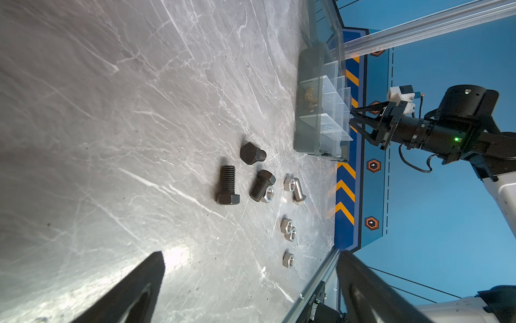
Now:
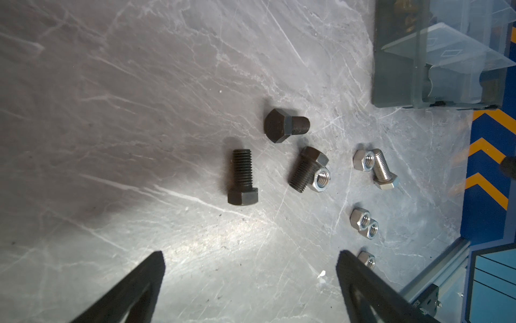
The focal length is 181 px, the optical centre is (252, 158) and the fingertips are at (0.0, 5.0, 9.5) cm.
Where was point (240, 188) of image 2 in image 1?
[229, 193]
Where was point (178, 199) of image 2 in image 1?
[183, 199]
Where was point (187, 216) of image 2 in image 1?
[186, 213]
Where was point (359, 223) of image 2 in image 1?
[286, 228]
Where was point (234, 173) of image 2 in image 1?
[222, 183]
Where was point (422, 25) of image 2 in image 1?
[318, 111]
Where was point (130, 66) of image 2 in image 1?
[170, 95]
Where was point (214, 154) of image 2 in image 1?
[210, 167]
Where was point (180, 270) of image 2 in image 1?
[174, 261]
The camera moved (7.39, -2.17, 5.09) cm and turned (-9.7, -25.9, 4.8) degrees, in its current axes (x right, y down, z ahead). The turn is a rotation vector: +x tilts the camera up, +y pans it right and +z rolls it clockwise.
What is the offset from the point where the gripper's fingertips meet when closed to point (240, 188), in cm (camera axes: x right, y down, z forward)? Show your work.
Match in image 1: (229, 193)
Lens distortion: small
Corrected for the turn = (229, 193) rotated by (9.7, 25.9, -4.8) degrees = (315, 161)
Disparity in x = 315 - 240 = 75 px
Pixels from centre = 315 - 252 = 63 px
Depth = (focal length * move right - pixels from centre * move ahead) / disparity = (181 * 7.39 - 63 * 5.09) / 75 = (1337.59 - 320.67) / 75 = 1016.92 / 75 = 13.6 cm
Right of the camera ≈ -0.8 cm
Down from the camera ≈ 2.1 cm
Offset = (right, down, depth) - fingertips = (-0.8, 2.1, 13.6) - (0.0, 5.0, 9.5) = (-0.8, -2.9, 4.1) cm
Between the fingers? no
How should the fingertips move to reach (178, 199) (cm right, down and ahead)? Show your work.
Match in image 1: (183, 199)
Lens distortion: small
Corrected for the turn = (183, 199) rotated by (9.7, 25.9, -4.8) degrees = (271, 168)
Disparity in x = 271 - 178 = 93 px
Pixels from centre = 271 - 252 = 19 px
Depth = (focal length * move right - pixels from centre * move ahead) / disparity = (181 * 7.39 - 19 * 5.09) / 93 = (1337.59 - 96.71) / 93 = 1240.88 / 93 = 13.3 cm
Right of the camera ≈ -5.4 cm
Down from the camera ≈ 2.8 cm
Offset = (right, down, depth) - fingertips = (-5.4, 2.8, 13.3) - (0.0, 5.0, 9.5) = (-5.4, -2.2, 3.8) cm
Between the fingers? no
